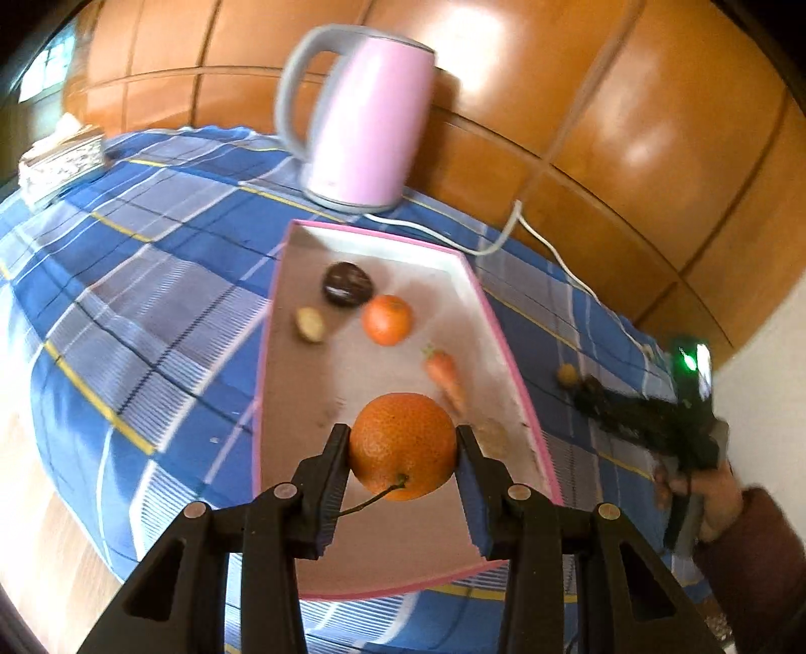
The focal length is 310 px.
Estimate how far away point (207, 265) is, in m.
0.234
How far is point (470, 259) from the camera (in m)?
0.388
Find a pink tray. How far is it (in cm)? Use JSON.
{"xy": [390, 548], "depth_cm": 15.0}
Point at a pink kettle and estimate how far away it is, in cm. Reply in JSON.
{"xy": [371, 112], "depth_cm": 26.5}
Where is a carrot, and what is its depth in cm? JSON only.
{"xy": [441, 366], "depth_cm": 22.7}
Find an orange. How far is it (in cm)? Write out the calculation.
Location: (401, 432)
Opposite edges: (348, 446), (456, 446)
Apparent span = 456 - 348 = 108 px
True span ≈ 3.6 cm
Depth = focal length × true span / apparent span = 310 × 3.6 / 108 = 10.3 cm
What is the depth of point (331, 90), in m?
0.247
